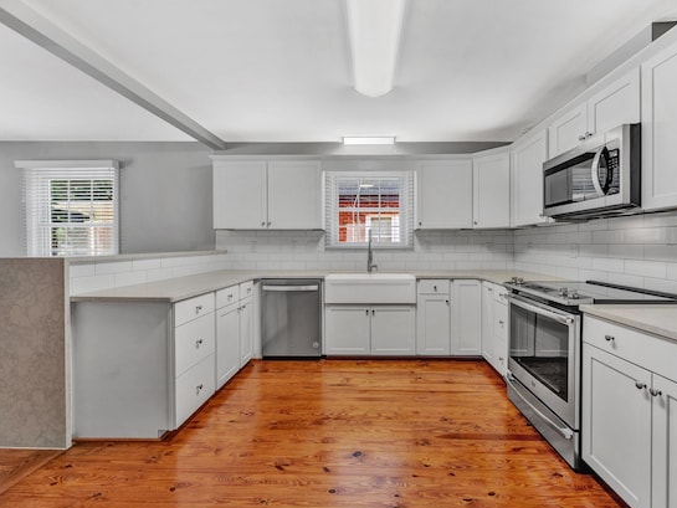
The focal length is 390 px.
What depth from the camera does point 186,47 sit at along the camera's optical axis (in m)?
2.52

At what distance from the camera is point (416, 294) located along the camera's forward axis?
3891 millimetres

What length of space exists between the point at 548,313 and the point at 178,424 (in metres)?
2.29

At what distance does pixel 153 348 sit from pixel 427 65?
8.35 ft

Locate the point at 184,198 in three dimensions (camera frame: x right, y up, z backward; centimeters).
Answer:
(-184, 67, -483)

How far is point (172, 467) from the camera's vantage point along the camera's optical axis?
2112 millimetres

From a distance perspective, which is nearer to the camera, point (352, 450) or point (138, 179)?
point (352, 450)

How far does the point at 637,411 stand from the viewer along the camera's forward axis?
1.53 meters

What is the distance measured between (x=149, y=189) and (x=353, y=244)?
2.54 metres

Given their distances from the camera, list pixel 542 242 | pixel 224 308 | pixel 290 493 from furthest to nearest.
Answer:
pixel 542 242
pixel 224 308
pixel 290 493

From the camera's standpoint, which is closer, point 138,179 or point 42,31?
point 42,31

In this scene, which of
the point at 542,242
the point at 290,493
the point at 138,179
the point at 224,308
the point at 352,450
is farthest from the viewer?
the point at 138,179

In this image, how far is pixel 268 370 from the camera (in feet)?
12.0

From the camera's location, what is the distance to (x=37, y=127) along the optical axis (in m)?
4.45

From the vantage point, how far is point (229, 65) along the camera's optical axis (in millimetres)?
2747

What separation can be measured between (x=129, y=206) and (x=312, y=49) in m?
3.42

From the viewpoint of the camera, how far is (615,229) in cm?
264

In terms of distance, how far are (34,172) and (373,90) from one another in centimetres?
451

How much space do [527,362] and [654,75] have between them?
176 cm

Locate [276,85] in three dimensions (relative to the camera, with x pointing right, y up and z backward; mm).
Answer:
(-472, 1301, -3065)

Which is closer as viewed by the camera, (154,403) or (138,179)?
(154,403)

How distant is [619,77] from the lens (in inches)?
82.0

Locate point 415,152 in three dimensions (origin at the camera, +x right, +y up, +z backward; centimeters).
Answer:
(92, 121, -465)
